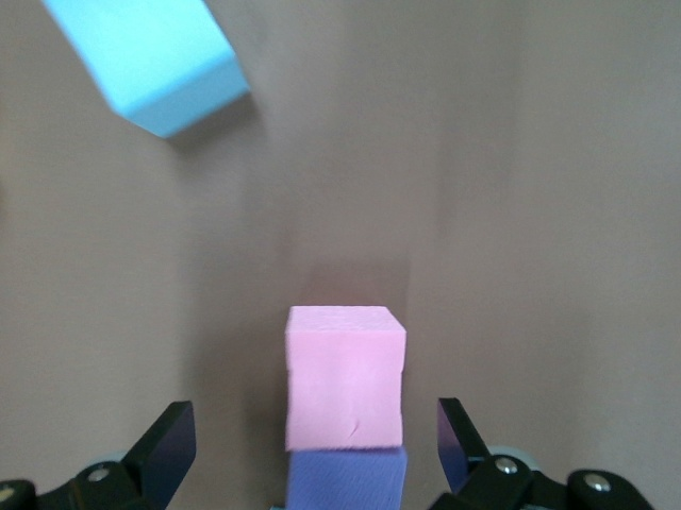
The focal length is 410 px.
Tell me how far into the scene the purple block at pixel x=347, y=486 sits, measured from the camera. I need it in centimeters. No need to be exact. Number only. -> 21
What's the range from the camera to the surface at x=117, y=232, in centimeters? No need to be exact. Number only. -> 25
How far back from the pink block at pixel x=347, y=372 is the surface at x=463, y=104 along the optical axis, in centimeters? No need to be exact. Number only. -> 5
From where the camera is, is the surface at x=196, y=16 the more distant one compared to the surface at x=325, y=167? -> No
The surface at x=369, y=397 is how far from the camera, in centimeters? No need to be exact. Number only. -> 21
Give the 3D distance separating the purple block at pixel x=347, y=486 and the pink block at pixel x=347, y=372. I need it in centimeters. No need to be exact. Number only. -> 6
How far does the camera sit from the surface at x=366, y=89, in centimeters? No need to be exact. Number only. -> 25
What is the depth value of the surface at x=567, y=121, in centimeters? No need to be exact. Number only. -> 26
